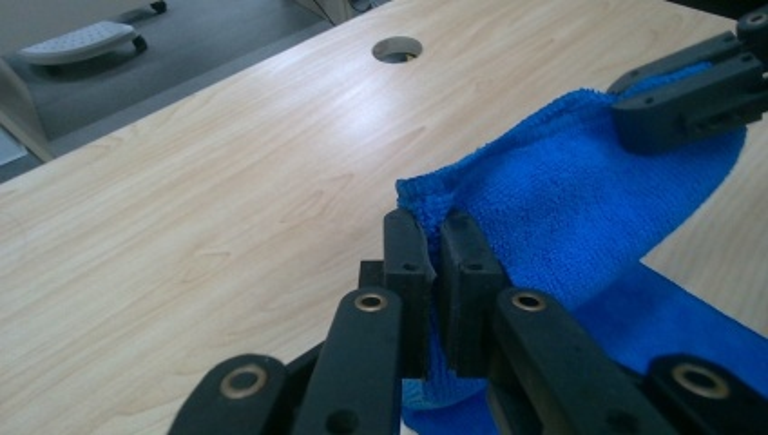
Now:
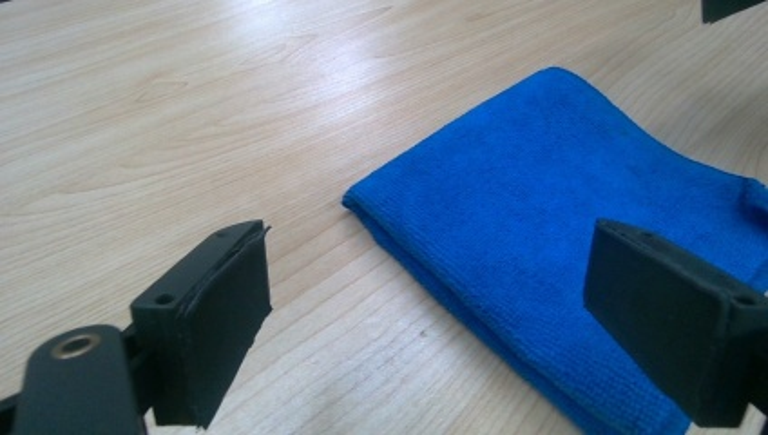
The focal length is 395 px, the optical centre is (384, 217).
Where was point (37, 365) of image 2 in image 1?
on the gripper
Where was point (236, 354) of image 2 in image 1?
on the gripper
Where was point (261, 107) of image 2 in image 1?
[307, 282]
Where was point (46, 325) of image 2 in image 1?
out of view
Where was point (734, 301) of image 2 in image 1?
on the gripper
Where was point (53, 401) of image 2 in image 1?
on the gripper
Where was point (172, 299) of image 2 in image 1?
on the gripper
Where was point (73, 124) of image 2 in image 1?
[125, 317]
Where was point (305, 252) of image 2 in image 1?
out of view
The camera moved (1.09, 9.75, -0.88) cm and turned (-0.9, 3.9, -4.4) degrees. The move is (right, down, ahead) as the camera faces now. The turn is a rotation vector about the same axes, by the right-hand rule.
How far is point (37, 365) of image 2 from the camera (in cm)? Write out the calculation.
Same point in image 1: it moves with the camera, so can't triangulate
Depth by eye ≈ 5.6 cm
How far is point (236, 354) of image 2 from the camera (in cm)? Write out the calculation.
Same point in image 1: it moves with the camera, so can't triangulate
Depth by eye ≈ 8.1 cm
